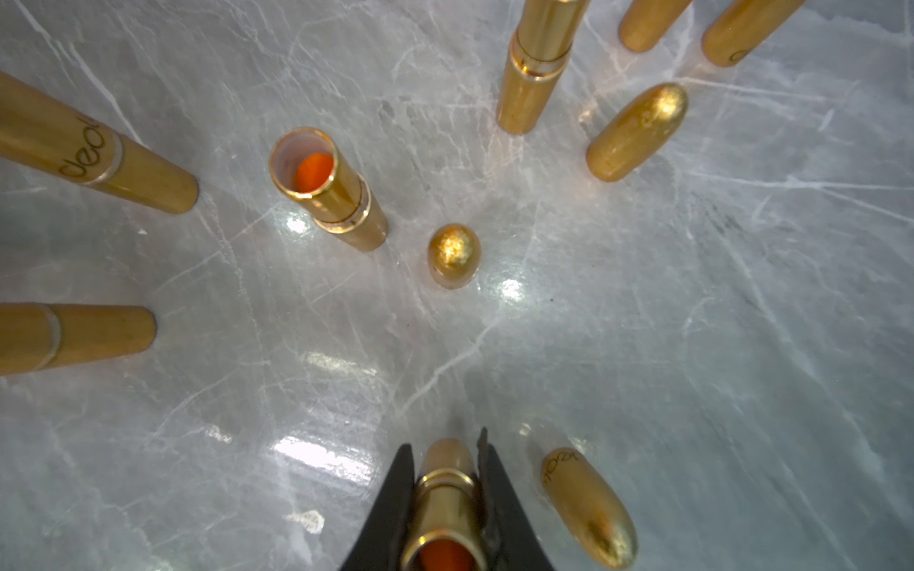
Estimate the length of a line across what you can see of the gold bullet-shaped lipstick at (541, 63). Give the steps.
True size ~ 1.8 cm
Opposite edges: (508, 52), (562, 70)
Size in the image = sqrt((562 - 508)**2 + (70 - 52)**2) = 57 px
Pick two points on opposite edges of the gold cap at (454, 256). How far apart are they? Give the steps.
True size ~ 1.6 cm
Opposite edges: (427, 256), (481, 256)
Size in the image = 481 - 427 = 54 px
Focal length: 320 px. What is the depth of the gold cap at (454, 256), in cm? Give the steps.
Depth = focal length * true size / size in the image = 320 * 1.6 / 54 = 9.5 cm
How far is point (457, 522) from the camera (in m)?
0.07
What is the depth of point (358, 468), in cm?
12.4
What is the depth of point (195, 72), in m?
0.14
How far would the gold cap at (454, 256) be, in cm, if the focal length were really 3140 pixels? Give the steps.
Depth = focal length * true size / size in the image = 3140 * 1.6 / 54 = 93.0 cm
